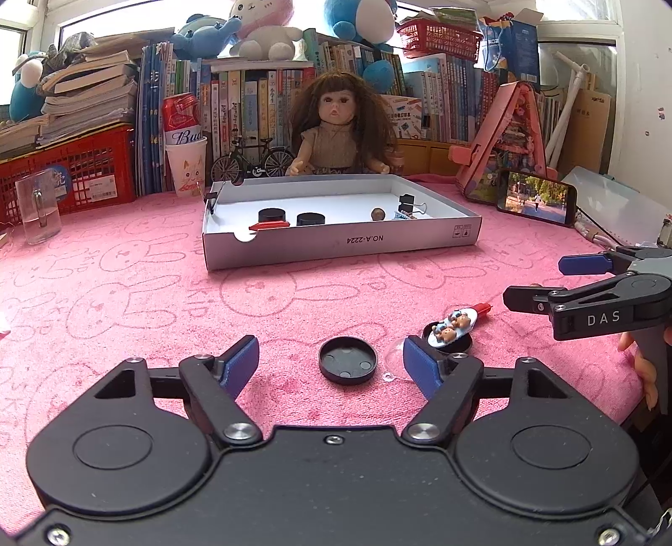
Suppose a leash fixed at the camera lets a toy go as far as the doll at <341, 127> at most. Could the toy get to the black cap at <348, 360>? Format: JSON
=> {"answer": "yes"}
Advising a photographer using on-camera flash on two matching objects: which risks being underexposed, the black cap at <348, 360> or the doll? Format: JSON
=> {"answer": "the doll"}
